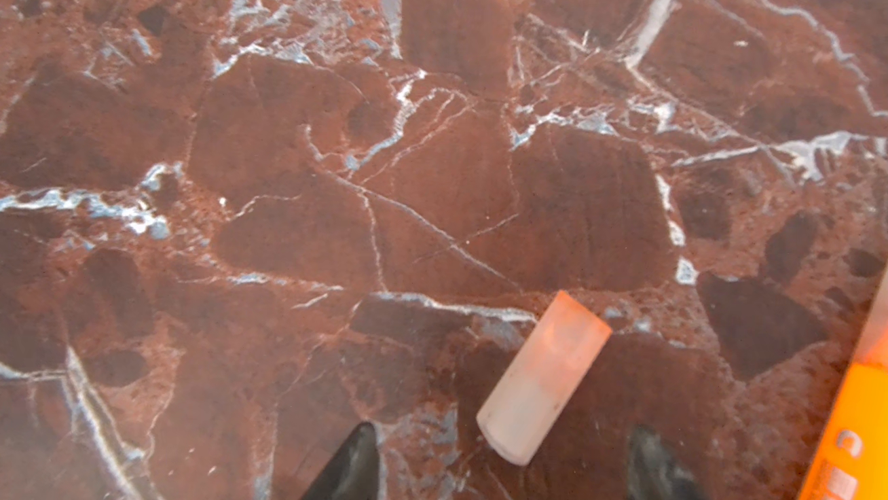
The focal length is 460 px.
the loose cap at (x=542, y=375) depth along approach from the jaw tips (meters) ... 0.014
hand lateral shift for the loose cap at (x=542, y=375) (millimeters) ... 12 right
